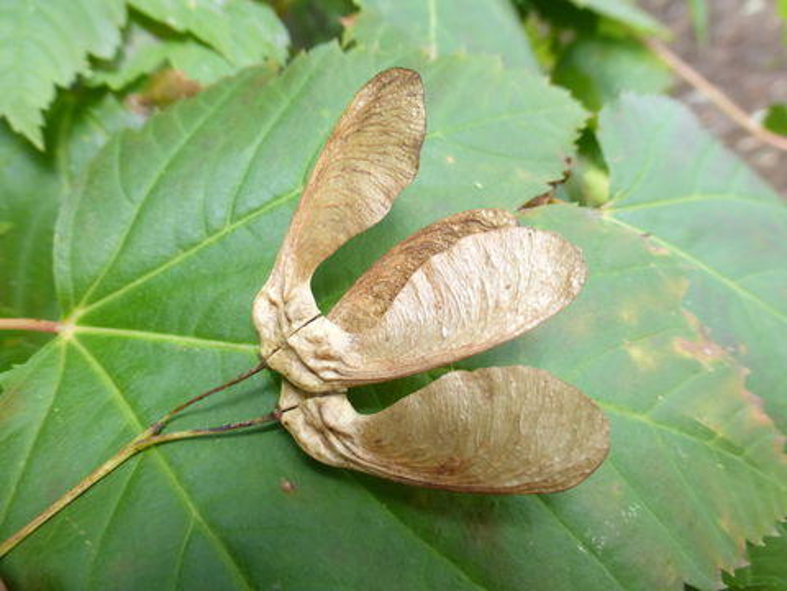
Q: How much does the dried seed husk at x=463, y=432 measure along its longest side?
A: close to 3.4 cm
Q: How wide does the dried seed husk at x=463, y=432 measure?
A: 1.2 cm wide.
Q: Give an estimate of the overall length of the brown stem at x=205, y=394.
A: Roughly 1.5 cm at its longest.
